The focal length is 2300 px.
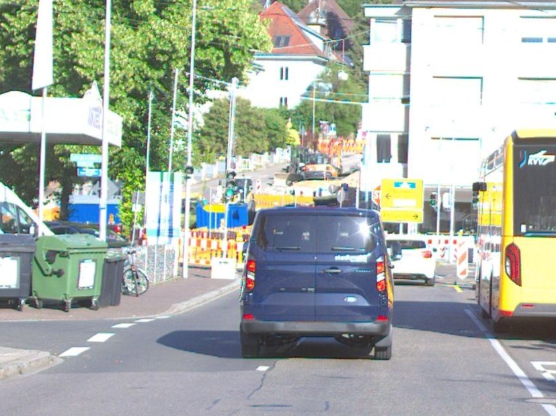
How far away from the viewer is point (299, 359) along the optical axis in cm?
2989

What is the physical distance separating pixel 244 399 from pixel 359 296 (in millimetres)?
6312

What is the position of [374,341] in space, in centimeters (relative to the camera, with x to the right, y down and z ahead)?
(124, 173, 2978)

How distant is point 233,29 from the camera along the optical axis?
78.2 meters

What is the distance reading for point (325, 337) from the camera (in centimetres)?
2926

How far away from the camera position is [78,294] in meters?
44.7

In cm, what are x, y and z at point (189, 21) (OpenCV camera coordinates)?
(-294, -619, 7724)

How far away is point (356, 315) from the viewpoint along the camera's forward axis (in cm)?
2889

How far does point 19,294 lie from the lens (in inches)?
1740

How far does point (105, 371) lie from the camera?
27.6 metres

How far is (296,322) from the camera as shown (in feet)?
94.7

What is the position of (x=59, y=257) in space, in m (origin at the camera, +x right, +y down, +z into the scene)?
(-4.22, 0.95, 44.85)

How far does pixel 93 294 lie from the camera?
4470 centimetres
